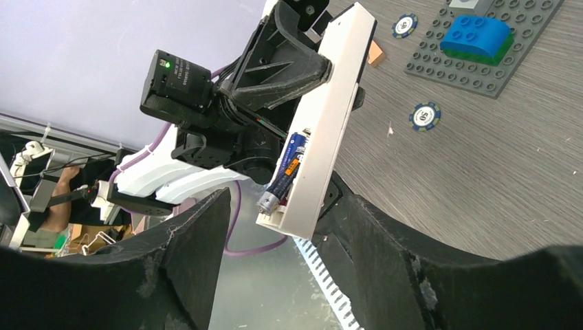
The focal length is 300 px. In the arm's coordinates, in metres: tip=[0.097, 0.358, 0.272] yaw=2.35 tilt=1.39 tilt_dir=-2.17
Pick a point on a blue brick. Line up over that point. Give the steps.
Blue brick: at (476, 36)
Going straight down, the gripper lands at: (298, 203)
Error right in the image ≈ 0.078 m
Error up in the image ≈ 0.211 m
Image right, in the arm's axes = (cos(yaw), sin(yaw)) = (cos(2.35), sin(2.35)) = (-0.703, 0.711)
Image up, in the arm's axes = (-sin(yaw), cos(yaw)) = (-0.711, -0.703)
Move = error right · image right + error up · image up = 0.078 · (-0.703, 0.711) + 0.211 · (-0.711, -0.703) = (-0.205, -0.093) m
Target = tip + move = (0.097, 0.358) + (-0.205, -0.093) = (-0.108, 0.265) m
Length of the move = √((-0.205)² + (-0.093)²) = 0.225 m
Lined up before moving (within 0.02 m)? 0.225 ≥ 0.02, so no
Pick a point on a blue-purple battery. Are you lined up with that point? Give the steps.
Blue-purple battery: at (296, 142)
Going straight down, the gripper lands at: (298, 203)
Error right in the image ≈ -0.005 m
Error up in the image ≈ 0.039 m
Image right, in the arm's axes = (cos(yaw), sin(yaw)) = (cos(2.35), sin(2.35)) = (-0.703, 0.711)
Image up, in the arm's axes = (-sin(yaw), cos(yaw)) = (-0.711, -0.703)
Move = error right · image right + error up · image up = -0.005 · (-0.703, 0.711) + 0.039 · (-0.711, -0.703) = (-0.024, -0.031) m
Target = tip + move = (0.097, 0.358) + (-0.024, -0.031) = (0.073, 0.327) m
Length of the move = √((-0.024)² + (-0.031)²) = 0.039 m
Lined up (within 0.02 m)? 0.039 ≥ 0.02, so no
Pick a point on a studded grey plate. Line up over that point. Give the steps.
Studded grey plate: at (527, 15)
Going straight down, the gripper lands at: (298, 203)
Error right in the image ≈ 0.122 m
Error up in the image ≈ 0.236 m
Image right, in the arm's axes = (cos(yaw), sin(yaw)) = (cos(2.35), sin(2.35)) = (-0.703, 0.711)
Image up, in the arm's axes = (-sin(yaw), cos(yaw)) = (-0.711, -0.703)
Move = error right · image right + error up · image up = 0.122 · (-0.703, 0.711) + 0.236 · (-0.711, -0.703) = (-0.254, -0.079) m
Target = tip + move = (0.097, 0.358) + (-0.254, -0.079) = (-0.157, 0.279) m
Length of the move = √((-0.254)² + (-0.079)²) = 0.266 m
Lined up before moving (within 0.02 m)? 0.266 ≥ 0.02, so no
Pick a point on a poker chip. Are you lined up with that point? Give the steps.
Poker chip: at (423, 118)
Going straight down, the gripper lands at: (298, 203)
Error right in the image ≈ -0.008 m (measured parallel to the ground, though from here the point appears right of the landing spot)
Error up in the image ≈ 0.168 m
Image right, in the arm's axes = (cos(yaw), sin(yaw)) = (cos(2.35), sin(2.35)) = (-0.703, 0.711)
Image up, in the arm's axes = (-sin(yaw), cos(yaw)) = (-0.711, -0.703)
Move = error right · image right + error up · image up = -0.008 · (-0.703, 0.711) + 0.168 · (-0.711, -0.703) = (-0.114, -0.124) m
Target = tip + move = (0.097, 0.358) + (-0.114, -0.124) = (-0.017, 0.234) m
Length of the move = √((-0.114)² + (-0.124)²) = 0.168 m
Lined up (within 0.02 m)? 0.168 ≥ 0.02, so no
